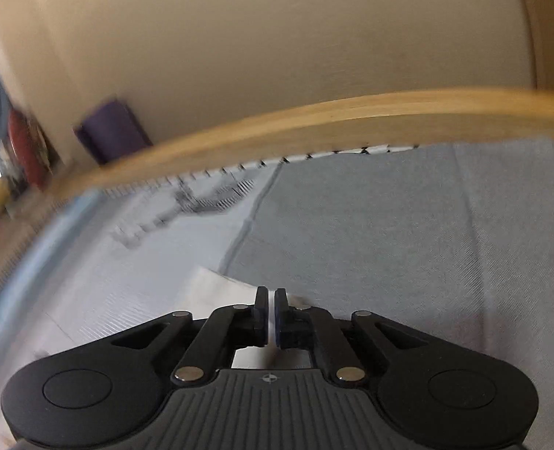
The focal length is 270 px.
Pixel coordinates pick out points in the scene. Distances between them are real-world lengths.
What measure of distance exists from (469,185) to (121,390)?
0.250 metres

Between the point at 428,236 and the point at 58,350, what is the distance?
382 mm

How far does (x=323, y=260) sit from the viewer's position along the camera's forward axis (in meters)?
0.187

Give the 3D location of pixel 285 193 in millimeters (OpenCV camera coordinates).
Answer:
(8, -31, 264)

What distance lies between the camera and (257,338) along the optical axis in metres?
0.091

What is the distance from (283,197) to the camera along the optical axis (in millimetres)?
259

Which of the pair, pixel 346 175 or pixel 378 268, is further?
pixel 346 175

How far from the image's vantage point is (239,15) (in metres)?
0.561

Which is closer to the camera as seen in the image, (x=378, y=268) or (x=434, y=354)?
(x=434, y=354)

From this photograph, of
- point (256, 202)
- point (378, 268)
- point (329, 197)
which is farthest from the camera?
point (256, 202)

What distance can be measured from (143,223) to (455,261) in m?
0.354

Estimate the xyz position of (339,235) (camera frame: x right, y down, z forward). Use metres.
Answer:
(0.046, 0.008, 0.199)

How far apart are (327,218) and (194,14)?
29.35 inches

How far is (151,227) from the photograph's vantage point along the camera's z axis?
1.063 feet

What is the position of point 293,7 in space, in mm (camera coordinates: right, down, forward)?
(44, -524, 510)

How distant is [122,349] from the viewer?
5.9 cm

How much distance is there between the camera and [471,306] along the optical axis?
12.2 cm

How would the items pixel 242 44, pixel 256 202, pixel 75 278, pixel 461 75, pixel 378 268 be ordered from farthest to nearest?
pixel 242 44 > pixel 461 75 > pixel 75 278 > pixel 256 202 > pixel 378 268

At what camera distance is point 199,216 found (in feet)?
0.963

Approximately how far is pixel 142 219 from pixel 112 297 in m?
0.138

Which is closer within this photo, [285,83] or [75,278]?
[75,278]

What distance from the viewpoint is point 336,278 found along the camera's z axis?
0.563 feet

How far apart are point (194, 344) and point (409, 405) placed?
5.7cm
